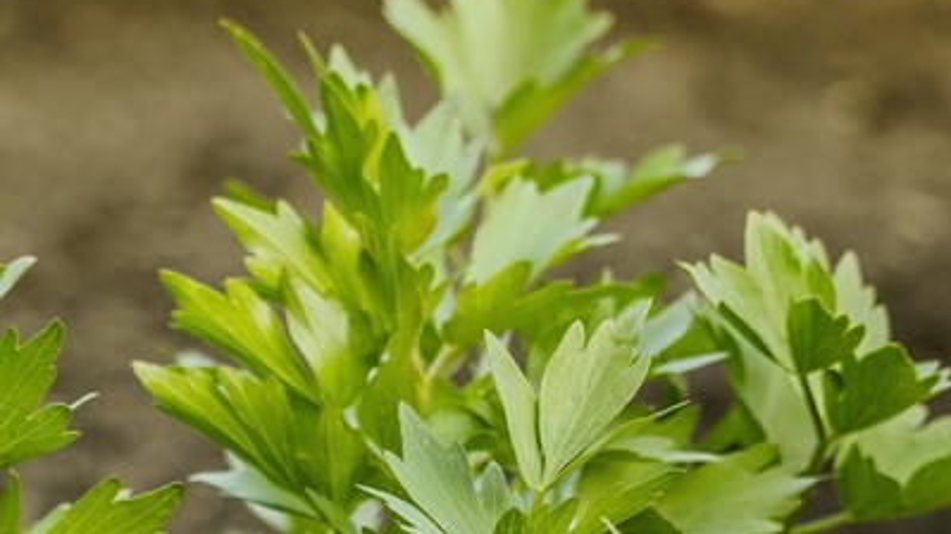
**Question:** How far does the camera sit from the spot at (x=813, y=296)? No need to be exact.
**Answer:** The depth is 74 cm.

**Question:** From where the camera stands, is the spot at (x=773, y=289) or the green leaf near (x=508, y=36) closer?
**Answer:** Should be the spot at (x=773, y=289).

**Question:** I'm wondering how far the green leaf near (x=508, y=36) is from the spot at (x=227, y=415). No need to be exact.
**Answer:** Looks like 21 cm.

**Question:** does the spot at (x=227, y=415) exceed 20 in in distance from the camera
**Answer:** yes

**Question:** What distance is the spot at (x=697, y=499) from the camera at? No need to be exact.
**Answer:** The camera is 76 cm from the spot at (x=697, y=499).

